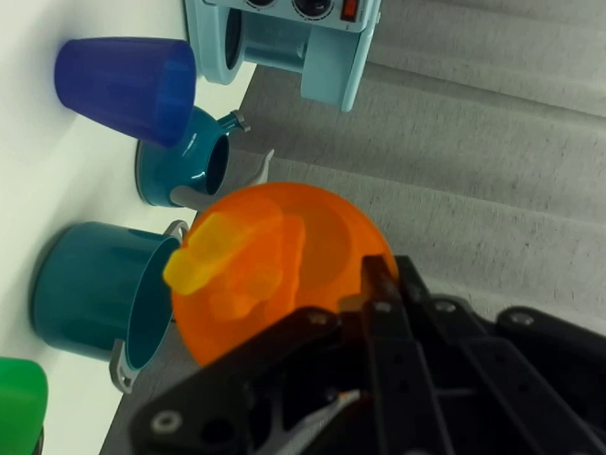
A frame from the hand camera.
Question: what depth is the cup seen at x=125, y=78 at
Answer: 0.308 m

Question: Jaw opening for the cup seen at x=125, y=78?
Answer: 0.064 m

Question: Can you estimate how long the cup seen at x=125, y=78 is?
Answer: 0.101 m

